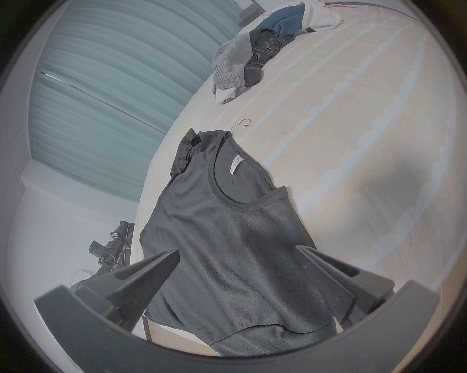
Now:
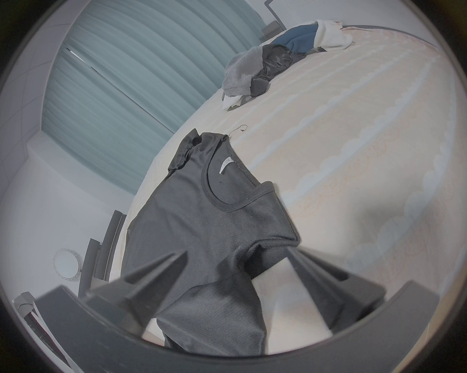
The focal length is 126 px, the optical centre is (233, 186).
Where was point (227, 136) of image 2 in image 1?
[229, 132]
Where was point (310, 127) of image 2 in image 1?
[321, 118]
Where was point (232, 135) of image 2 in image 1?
[235, 131]
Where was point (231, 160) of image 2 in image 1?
[241, 158]
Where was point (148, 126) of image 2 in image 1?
[138, 132]
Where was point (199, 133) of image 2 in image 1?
[196, 132]
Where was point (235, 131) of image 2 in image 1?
[237, 127]
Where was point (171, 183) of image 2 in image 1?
[176, 188]
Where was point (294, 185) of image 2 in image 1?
[316, 182]
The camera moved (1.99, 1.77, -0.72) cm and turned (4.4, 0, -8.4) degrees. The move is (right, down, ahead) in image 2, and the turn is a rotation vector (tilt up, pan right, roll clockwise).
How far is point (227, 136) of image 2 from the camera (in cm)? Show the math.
Same point in image 1: (229, 132)
Lens distortion: small
With the camera's turn undone = (229, 132) rotated by (-4.4, 0, 8.4) degrees = (236, 143)
Parallax in x = 236 - 227 = 9 px, too small to triangulate
Depth by eye ≈ 25.1 cm
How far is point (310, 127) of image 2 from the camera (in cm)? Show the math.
Same point in image 1: (321, 118)
Lens distortion: too large to triangulate
Depth by eye ≈ 13.2 cm
